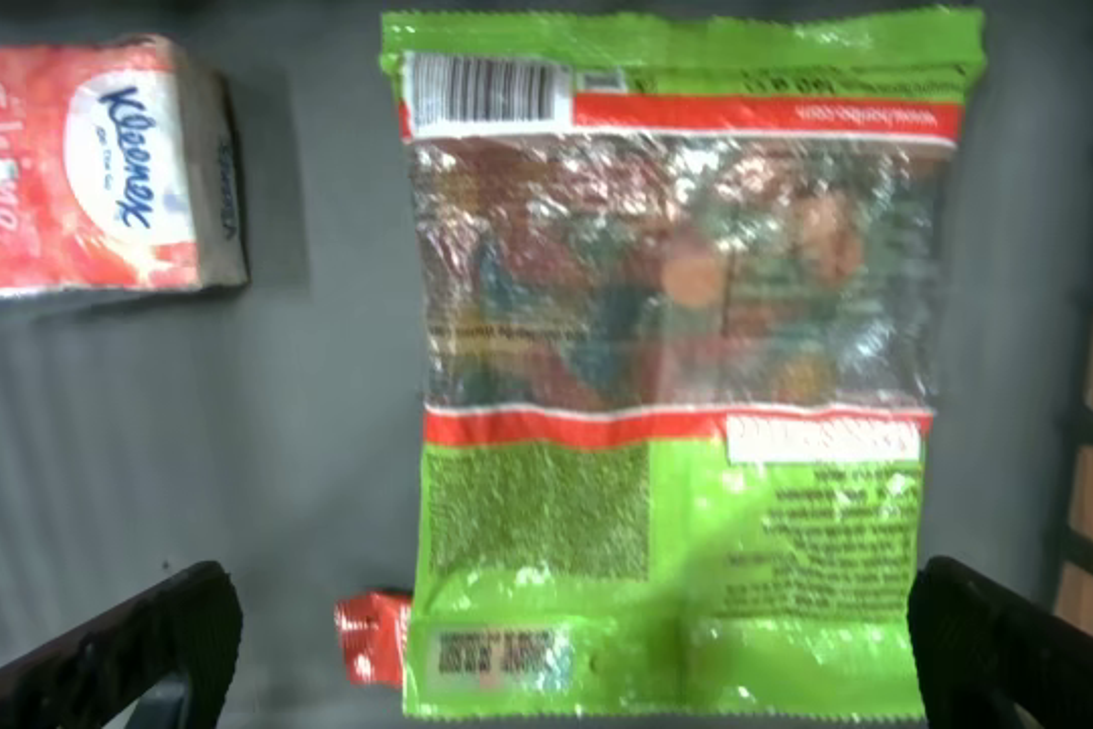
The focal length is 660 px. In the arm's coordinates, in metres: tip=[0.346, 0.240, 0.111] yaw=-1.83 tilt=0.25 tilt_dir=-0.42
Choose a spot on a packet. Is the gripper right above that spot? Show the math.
Packet: at (79, 134)
Where the gripper would land: (563, 420)
Gap right in the image ≈ -0.104 m
Gap up in the image ≈ 0.071 m
Image right, in the arm's axes = (cos(yaw), sin(yaw)) = (cos(-1.83), sin(-1.83)) = (-0.256, -0.967)
Image up, in the arm's axes = (-sin(yaw), cos(yaw)) = (0.967, -0.256)
Move = gap right × image right + gap up × image up = -0.104 × (-0.256, -0.967) + 0.071 × (0.967, -0.256) = (0.095, 0.082) m
Target = tip + move = (0.346, 0.240) + (0.095, 0.082) = (0.441, 0.322) m
Distance to move = √(0.095² + 0.082²) = 0.125 m
Lined up (within 0.02 m)? 0.125 ≥ 0.02, so no
